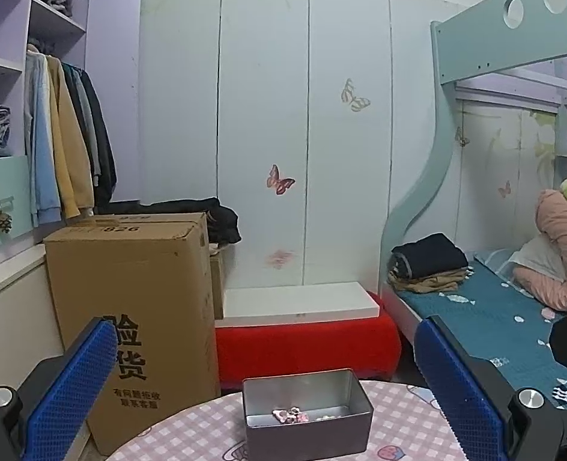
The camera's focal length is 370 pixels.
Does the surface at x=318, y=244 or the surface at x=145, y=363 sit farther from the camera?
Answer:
the surface at x=318, y=244
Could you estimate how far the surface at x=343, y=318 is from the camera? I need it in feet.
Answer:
approximately 4.9 feet
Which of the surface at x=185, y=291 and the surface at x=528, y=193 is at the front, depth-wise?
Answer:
the surface at x=185, y=291
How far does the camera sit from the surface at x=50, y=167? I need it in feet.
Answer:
approximately 3.2 feet
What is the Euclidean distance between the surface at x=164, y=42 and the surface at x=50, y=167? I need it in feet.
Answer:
approximately 2.7 feet
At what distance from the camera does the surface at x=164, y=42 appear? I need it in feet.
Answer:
approximately 4.8 feet
